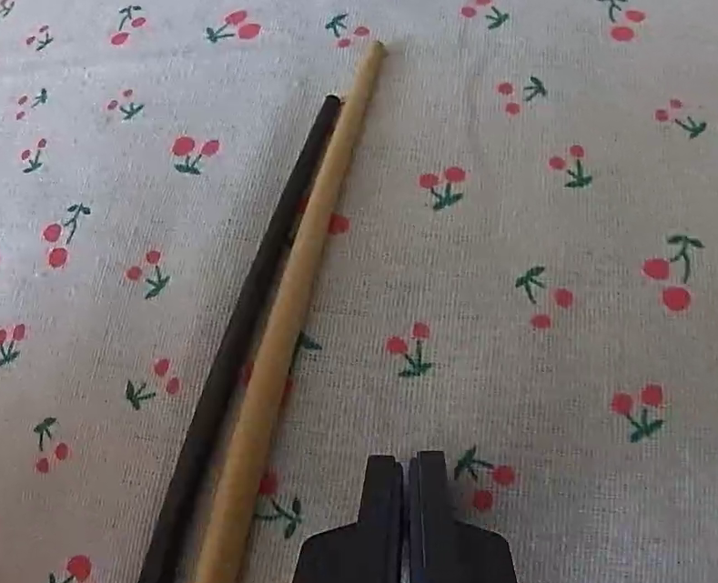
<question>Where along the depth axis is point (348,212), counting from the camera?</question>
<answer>6.1 in</answer>
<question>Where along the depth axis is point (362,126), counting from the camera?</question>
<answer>6.4 in</answer>
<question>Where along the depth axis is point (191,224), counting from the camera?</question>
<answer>6.3 in</answer>
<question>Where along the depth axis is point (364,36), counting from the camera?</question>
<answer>6.9 in</answer>
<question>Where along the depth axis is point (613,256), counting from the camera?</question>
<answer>5.4 in</answer>
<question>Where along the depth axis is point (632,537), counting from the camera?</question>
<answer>4.4 in</answer>
